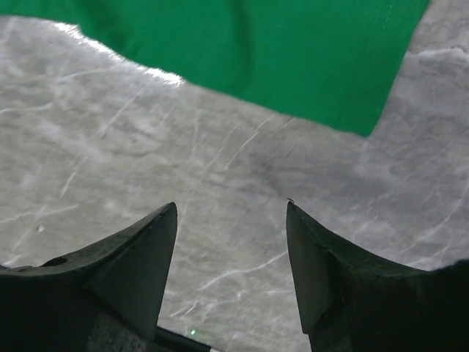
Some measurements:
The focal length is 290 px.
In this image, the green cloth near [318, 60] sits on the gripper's right.
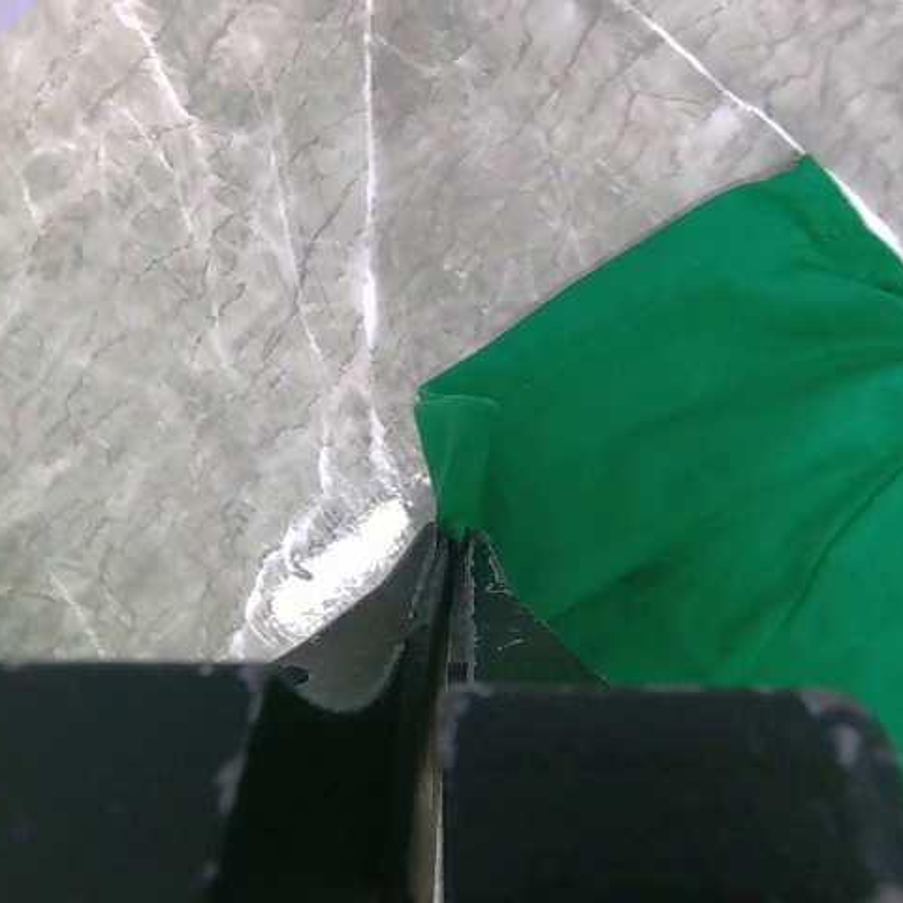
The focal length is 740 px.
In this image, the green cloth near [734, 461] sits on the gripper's right.
